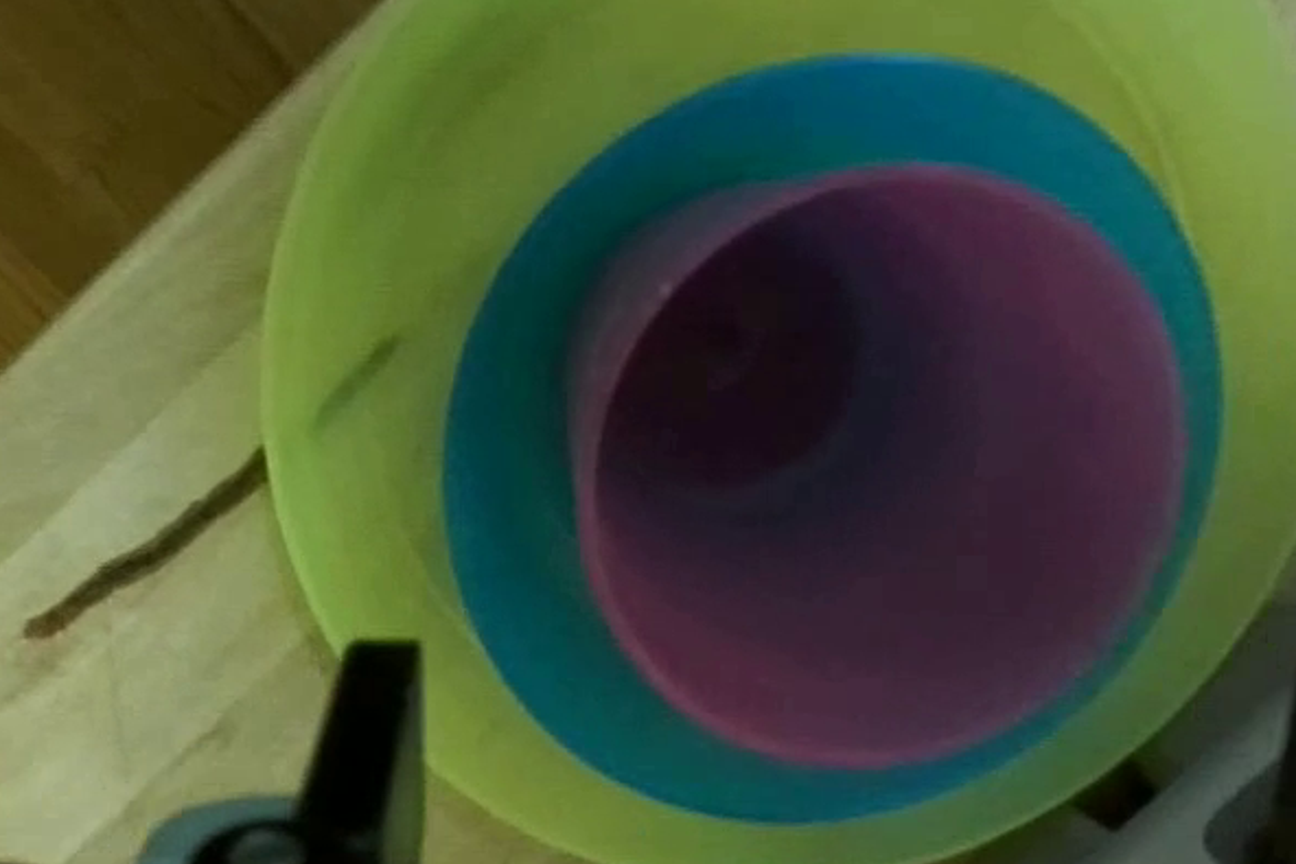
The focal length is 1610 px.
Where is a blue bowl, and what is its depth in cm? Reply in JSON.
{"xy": [828, 112], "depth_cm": 22.1}
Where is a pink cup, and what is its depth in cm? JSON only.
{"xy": [876, 397], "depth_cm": 27.1}
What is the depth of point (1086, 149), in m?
0.23
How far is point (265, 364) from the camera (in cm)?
25.0
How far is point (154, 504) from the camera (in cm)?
27.6
